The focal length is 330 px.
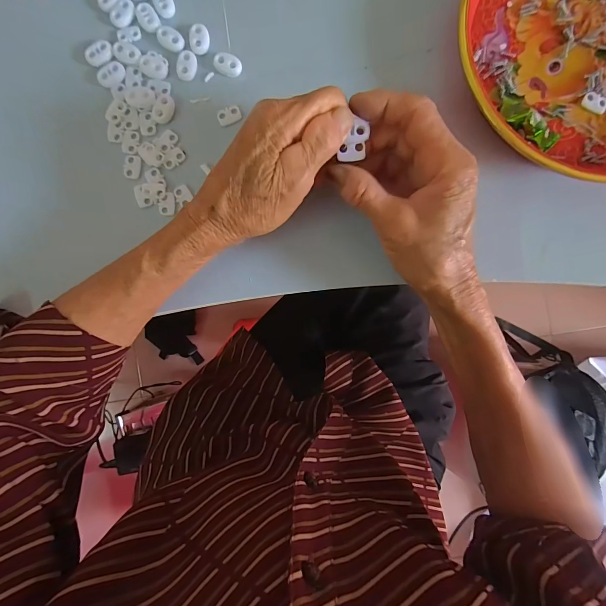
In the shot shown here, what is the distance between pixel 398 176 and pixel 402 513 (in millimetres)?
275

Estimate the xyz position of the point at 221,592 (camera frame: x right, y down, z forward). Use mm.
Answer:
(-42, 151, 172)

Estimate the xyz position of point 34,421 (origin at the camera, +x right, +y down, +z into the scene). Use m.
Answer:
(-0.179, 0.079, 0.222)

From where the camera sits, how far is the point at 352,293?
0.402 meters

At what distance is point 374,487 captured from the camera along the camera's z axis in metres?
0.288

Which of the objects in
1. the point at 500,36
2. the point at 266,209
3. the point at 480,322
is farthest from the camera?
the point at 500,36

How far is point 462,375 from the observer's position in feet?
0.824

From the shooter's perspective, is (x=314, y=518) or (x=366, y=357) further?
(x=366, y=357)

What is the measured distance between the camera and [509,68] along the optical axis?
25.3 centimetres

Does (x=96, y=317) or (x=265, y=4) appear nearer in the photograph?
(x=96, y=317)

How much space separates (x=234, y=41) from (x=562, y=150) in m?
0.298

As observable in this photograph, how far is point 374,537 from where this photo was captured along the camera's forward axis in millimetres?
226

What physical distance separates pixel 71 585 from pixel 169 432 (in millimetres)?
204

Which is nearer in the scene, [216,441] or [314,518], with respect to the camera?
[314,518]

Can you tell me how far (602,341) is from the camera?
0.972 metres

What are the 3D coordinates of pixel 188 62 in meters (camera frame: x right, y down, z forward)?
(-0.089, -0.188, 0.260)

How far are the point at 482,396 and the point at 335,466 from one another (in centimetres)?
13.3

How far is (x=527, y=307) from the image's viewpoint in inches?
39.45

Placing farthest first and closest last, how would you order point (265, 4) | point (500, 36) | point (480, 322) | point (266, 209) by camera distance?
1. point (265, 4)
2. point (500, 36)
3. point (480, 322)
4. point (266, 209)

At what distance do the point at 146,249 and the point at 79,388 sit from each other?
110 mm

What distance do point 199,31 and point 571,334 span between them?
1156 mm

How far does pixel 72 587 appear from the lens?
0.166 meters

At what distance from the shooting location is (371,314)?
0.398 meters
